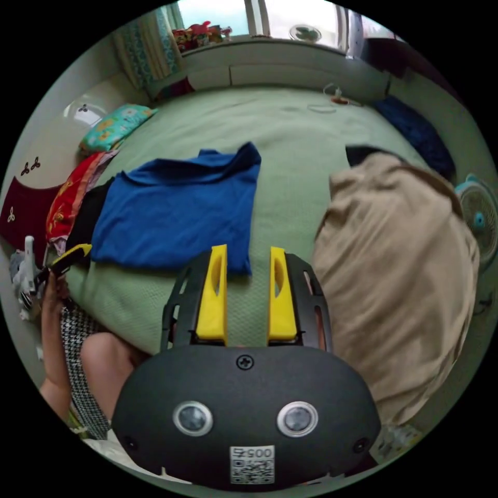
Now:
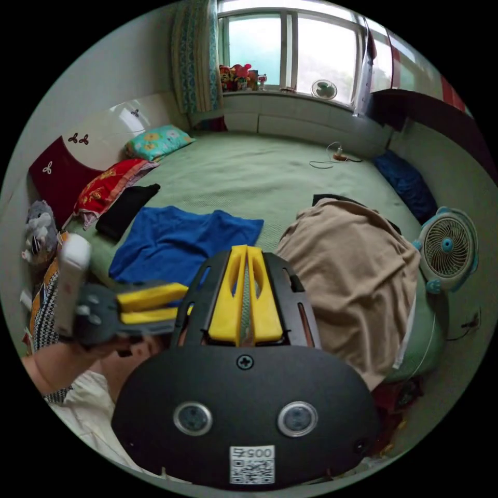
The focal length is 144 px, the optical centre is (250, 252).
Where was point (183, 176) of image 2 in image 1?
[144, 154]
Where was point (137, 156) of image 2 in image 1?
[93, 151]
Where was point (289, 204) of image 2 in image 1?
[303, 162]
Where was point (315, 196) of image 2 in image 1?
[349, 150]
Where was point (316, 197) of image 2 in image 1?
[351, 151]
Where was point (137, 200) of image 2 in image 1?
[93, 206]
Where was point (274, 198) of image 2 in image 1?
[278, 155]
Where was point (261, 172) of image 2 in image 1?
[248, 123]
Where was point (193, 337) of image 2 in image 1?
on the gripper
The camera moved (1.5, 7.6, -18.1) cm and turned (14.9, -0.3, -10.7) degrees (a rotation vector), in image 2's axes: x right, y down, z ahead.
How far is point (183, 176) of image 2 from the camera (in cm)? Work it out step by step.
In image 1: (144, 154)
Lens distortion: too large to triangulate
Depth by eye ≈ 71.6 cm
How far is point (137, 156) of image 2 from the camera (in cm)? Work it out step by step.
In image 1: (93, 151)
Lens distortion: too large to triangulate
Depth by eye ≈ 80.7 cm
